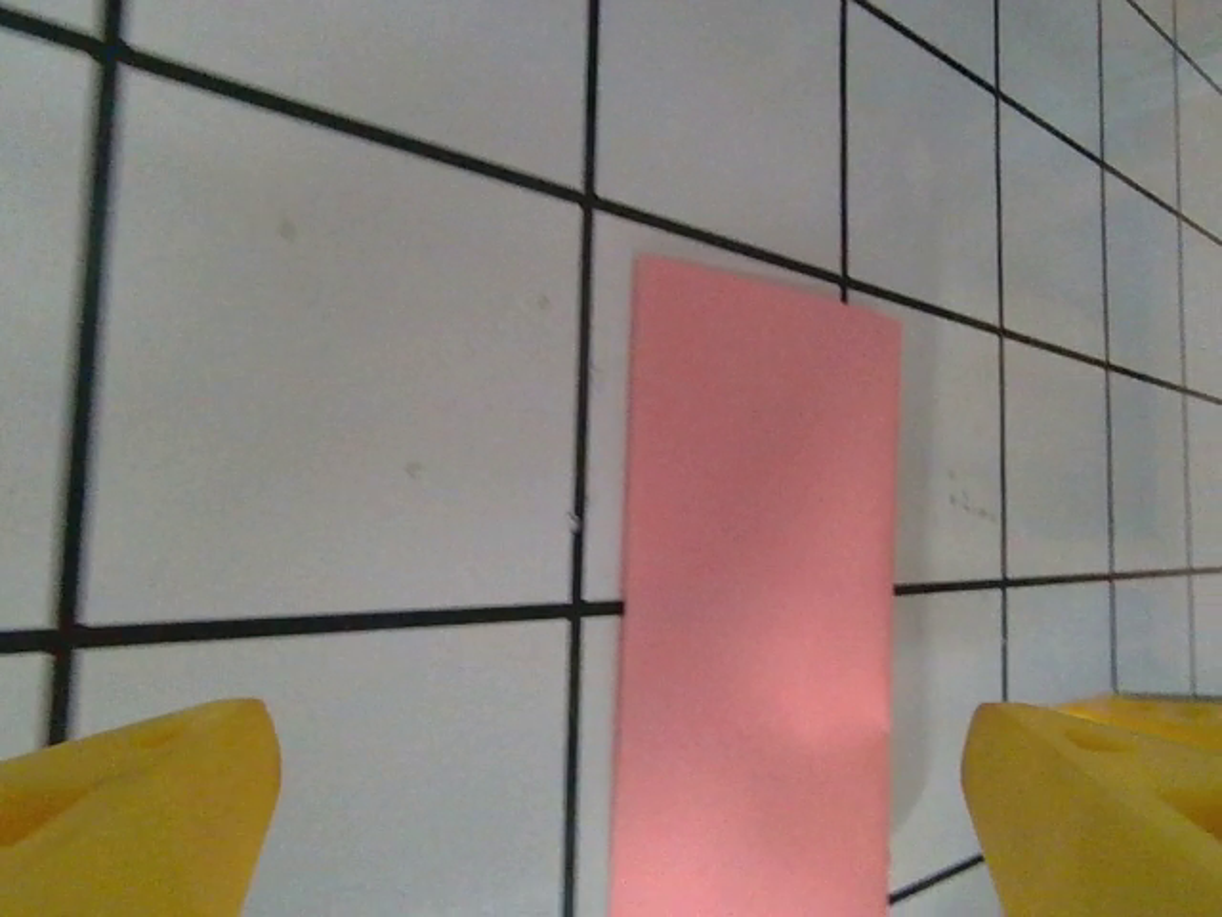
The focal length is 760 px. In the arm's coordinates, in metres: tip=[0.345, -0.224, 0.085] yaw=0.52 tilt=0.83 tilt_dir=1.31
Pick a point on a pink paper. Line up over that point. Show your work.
Pink paper: at (749, 812)
Where the gripper would land: (393, 657)
Gap right in the picture ~ 0.103 m
Gap up in the picture ~ -0.053 m
Picture right, in the arm's axes = (cos(yaw), sin(yaw)) = (cos(0.52), sin(0.52)) = (0.868, 0.497)
Picture up, in the arm's axes = (-sin(yaw), cos(yaw)) = (-0.497, 0.868)
Move = gap right * picture right + gap up * picture up = 0.103 * (0.868, 0.497) + (-0.053) * (-0.497, 0.868) = (0.116, 0.005) m
Goal = tip + move = (0.345, -0.224) + (0.116, 0.005) = (0.461, -0.219) m
Distance to move = sqrt(0.116**2 + 0.005**2) = 0.116 m
Already lined up (within 0.02 m)? 0.116 >= 0.02, so no
